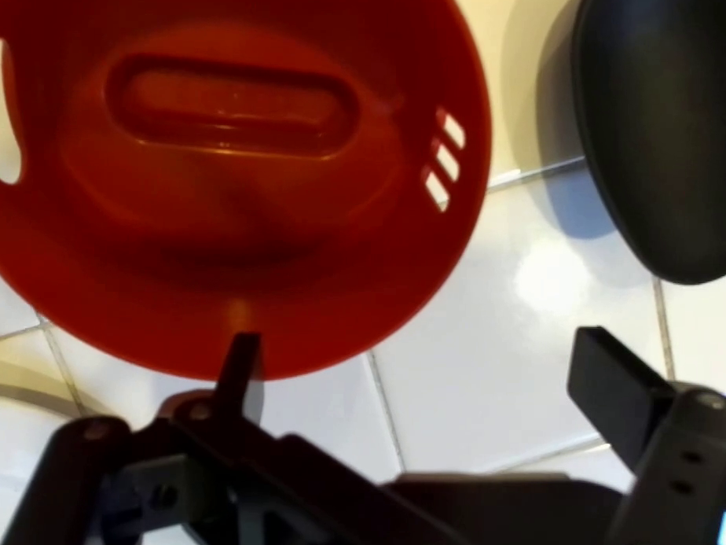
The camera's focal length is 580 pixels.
Of the cup at pixel (222,194) and point (694,525), is the latter farther from the camera?
(A) Yes (B) No
Answer:
(B) No
What depth would a depth sensor at the camera report for point (594,209)?
(A) 5.1 inches (B) 3.0 inches (C) 8.6 inches (D) 1.8 inches
Answer:
(C) 8.6 inches
Point (325,291) is how far from the camera?
(A) 4.9 inches (B) 8.0 inches
Answer:
(B) 8.0 inches
Find the depth of point (265,215).
(A) 7.9 inches (B) 4.3 inches
Answer:
(A) 7.9 inches
Please tell me the depth of point (16,322) as seen from the camera.
(A) 7.9 inches (B) 24.7 inches (C) 14.0 inches (D) 4.5 inches
Answer:
(A) 7.9 inches
Tell me if point (258,71) is beyond 4 inches from the camera.
(A) No (B) Yes
Answer:
(B) Yes
